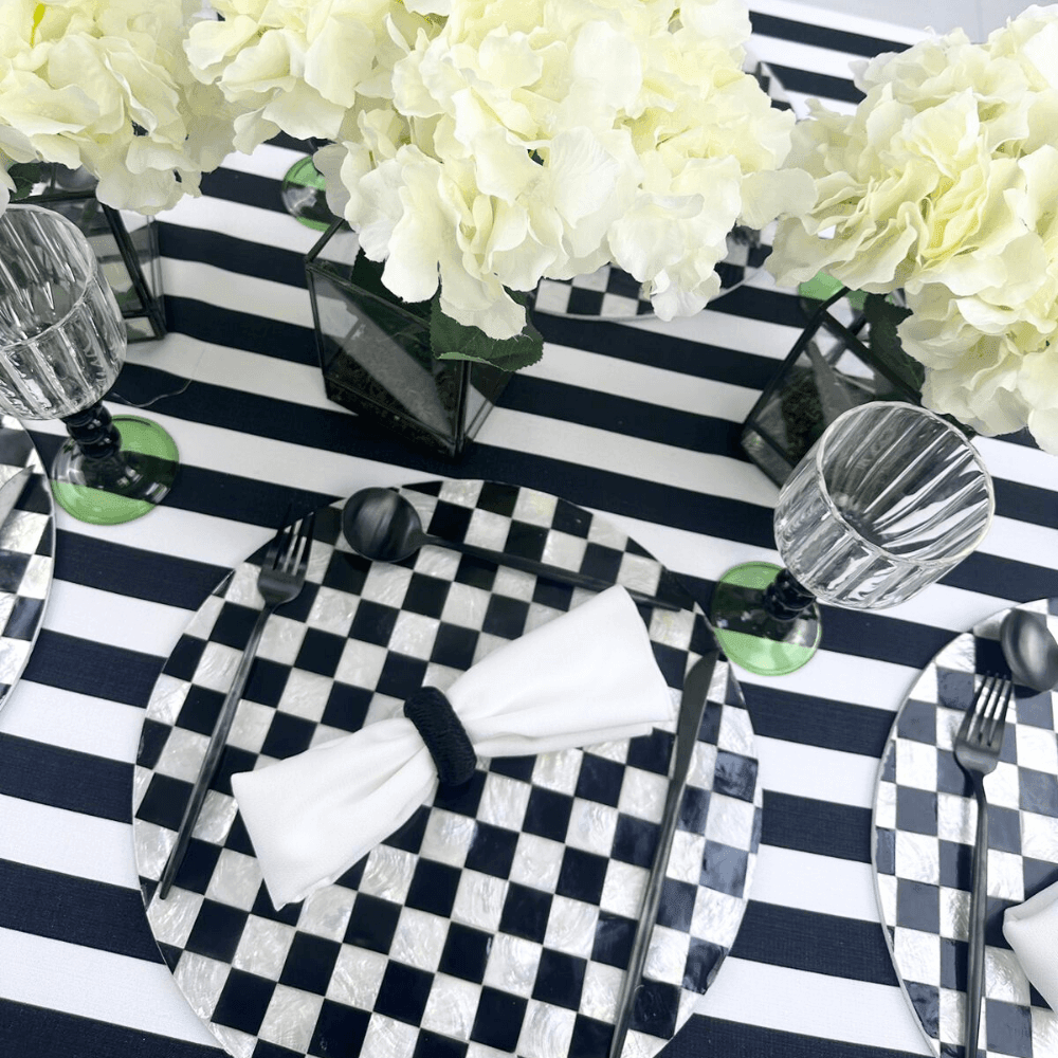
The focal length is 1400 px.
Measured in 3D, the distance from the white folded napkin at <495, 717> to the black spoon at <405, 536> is 113 mm.
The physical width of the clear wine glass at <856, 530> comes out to 84 mm.
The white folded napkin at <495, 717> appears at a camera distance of 643 mm.
